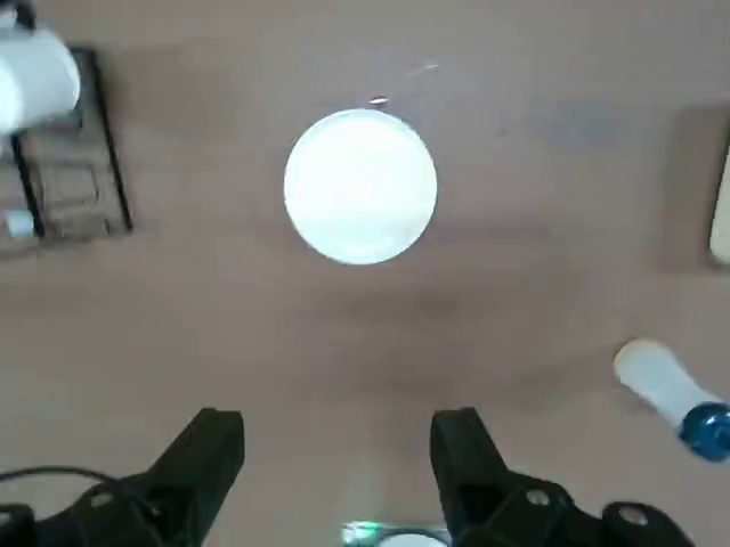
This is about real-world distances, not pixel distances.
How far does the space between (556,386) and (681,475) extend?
0.784 ft

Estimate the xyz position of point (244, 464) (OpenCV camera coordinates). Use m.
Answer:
(-0.191, 0.287, 0.676)

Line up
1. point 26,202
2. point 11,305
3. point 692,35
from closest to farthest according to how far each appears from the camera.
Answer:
point 692,35, point 26,202, point 11,305

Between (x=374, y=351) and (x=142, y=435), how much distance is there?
391 millimetres

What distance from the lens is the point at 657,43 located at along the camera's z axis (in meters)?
0.484

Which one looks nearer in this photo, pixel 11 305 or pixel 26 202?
pixel 26 202

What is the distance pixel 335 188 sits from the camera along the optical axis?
546 millimetres

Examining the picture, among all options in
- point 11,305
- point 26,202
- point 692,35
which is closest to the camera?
point 692,35

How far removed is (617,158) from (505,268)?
0.182 metres

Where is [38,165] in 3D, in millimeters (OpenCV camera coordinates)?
(-427, -146, 566)

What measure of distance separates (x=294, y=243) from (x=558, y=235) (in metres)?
0.334

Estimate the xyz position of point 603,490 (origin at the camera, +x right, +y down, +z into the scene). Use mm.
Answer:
(349, 316, 649)

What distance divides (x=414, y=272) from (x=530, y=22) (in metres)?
0.316

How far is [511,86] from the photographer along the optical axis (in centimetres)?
50.6

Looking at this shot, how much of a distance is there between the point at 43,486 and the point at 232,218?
1.865 ft

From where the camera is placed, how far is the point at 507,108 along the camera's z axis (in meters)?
0.513

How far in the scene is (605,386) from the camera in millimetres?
602

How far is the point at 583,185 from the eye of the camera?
0.531 metres

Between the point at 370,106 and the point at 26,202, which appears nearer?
the point at 370,106

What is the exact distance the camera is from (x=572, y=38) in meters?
0.488

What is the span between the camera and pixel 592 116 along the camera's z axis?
509 mm

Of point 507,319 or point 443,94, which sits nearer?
point 443,94

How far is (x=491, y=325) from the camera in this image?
58.8 centimetres
